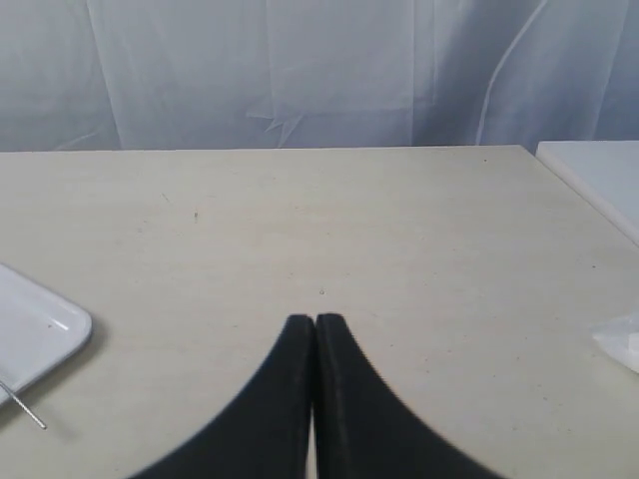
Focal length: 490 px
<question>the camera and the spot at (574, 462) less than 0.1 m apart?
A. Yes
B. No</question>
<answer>B</answer>
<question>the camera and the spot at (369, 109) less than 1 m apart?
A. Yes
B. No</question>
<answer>A</answer>
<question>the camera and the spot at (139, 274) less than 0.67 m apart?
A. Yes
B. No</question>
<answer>A</answer>
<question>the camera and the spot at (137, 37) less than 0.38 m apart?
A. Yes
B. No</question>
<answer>B</answer>
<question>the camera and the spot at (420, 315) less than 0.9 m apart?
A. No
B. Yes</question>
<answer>B</answer>
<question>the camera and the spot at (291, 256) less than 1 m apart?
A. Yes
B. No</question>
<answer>A</answer>
